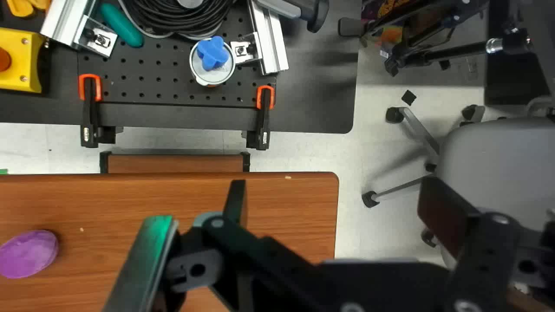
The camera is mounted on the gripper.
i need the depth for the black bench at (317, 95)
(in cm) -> 57.1
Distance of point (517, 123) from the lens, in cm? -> 92.0
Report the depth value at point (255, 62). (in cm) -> 53.1
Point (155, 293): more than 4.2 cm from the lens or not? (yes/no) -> yes
